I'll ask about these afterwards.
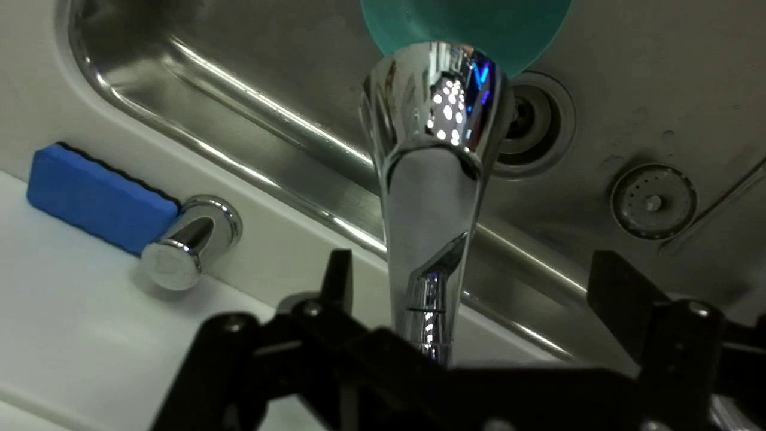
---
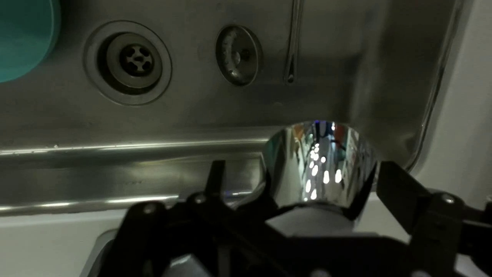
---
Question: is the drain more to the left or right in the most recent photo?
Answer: Left.

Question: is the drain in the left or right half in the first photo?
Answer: Right.

